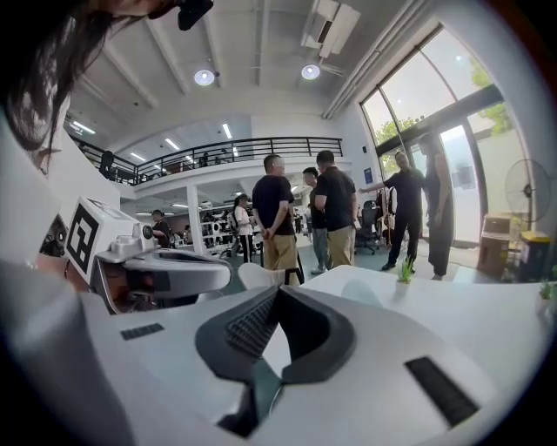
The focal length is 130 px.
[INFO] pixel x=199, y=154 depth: 3.48 metres.
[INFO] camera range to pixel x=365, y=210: 2.38 metres.
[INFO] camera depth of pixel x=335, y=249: 1.16 metres.
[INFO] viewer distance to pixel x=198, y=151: 3.46 metres.
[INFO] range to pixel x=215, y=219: 3.70 metres.
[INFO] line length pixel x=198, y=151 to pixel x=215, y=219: 2.25 metres.
